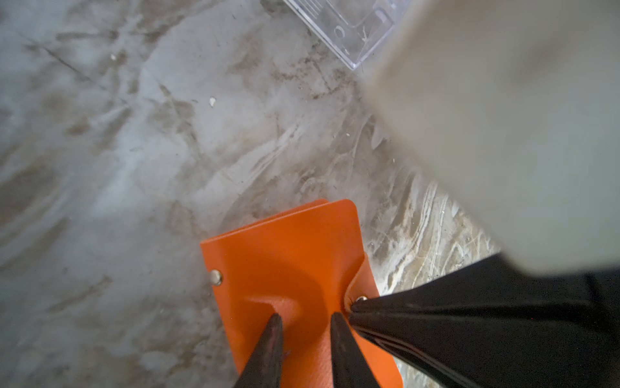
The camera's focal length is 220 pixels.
> In the wrist camera image, what side-to-side and up-down translation aligns the tool tip with the card holder @ <285, 252>? Use a full sentence.
The in-plane displacement between the gripper axis and the card holder @ <285, 252> amounts to 0.008 m left and 0.026 m up.
> Along the gripper's forward direction, how far do the fingertips have left to the card holder @ <285, 252>? Use a full sentence.
Along the gripper's pointing direction, the card holder @ <285, 252> lies ahead of the fingertips by 0.017 m.
